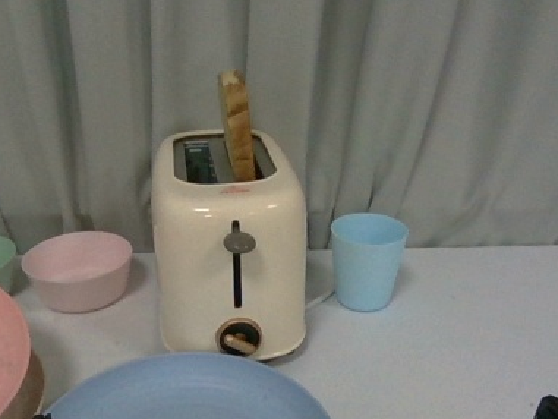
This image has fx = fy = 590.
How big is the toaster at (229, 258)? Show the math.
Actual size ≈ 17.6 cm
Endpoints: (229, 160), (229, 352)
Size in pixels = 352 − 160 = 192 px
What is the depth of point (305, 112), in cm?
60.2
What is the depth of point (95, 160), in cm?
64.0
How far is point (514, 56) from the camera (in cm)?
59.2
